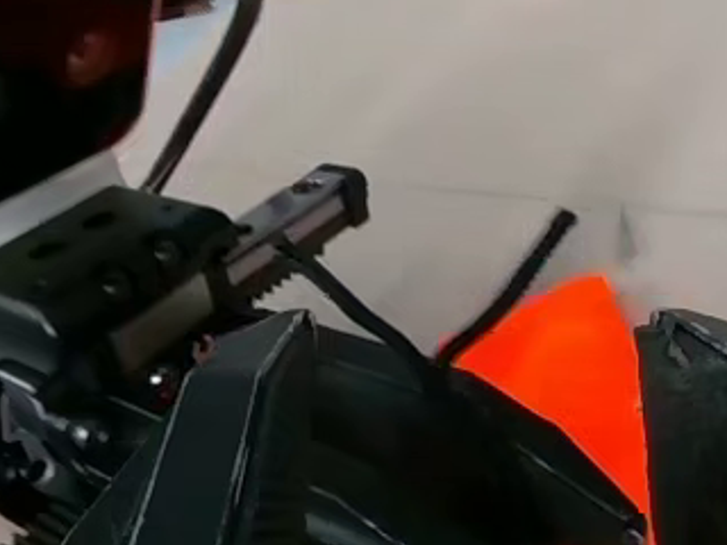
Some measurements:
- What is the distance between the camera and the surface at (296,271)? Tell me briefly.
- Somewhere near 0.167 m.
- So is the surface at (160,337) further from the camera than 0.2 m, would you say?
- Nope
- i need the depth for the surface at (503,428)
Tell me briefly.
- About 0.120 m.
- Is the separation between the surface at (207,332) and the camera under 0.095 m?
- Nope
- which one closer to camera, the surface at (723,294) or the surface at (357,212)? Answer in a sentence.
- It's the surface at (357,212).
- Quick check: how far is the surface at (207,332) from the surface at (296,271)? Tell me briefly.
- About 0.021 m, straight-line.
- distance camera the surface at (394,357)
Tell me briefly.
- Close to 0.139 m.
